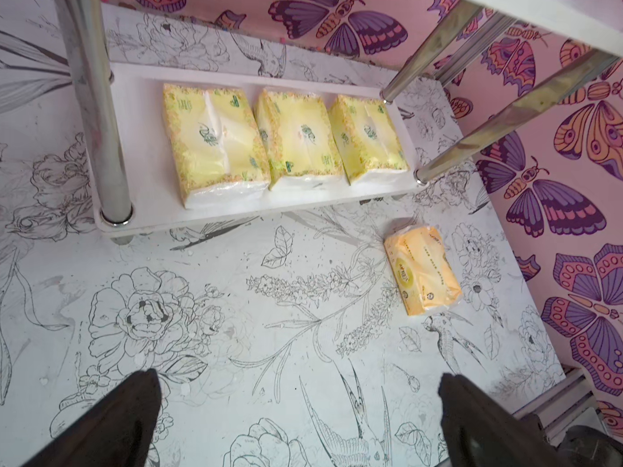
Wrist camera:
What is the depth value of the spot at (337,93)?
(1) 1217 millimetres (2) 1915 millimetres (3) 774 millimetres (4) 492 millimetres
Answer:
(4) 492 millimetres
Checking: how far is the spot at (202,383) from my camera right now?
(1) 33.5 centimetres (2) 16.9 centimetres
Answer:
(1) 33.5 centimetres
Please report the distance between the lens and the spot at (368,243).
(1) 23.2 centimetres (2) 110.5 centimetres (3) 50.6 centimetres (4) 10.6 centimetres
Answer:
(3) 50.6 centimetres
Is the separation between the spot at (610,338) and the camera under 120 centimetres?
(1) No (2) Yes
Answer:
(2) Yes
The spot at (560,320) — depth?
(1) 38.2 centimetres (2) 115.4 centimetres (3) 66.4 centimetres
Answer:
(3) 66.4 centimetres
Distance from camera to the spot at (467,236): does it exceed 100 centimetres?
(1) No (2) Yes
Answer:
(1) No
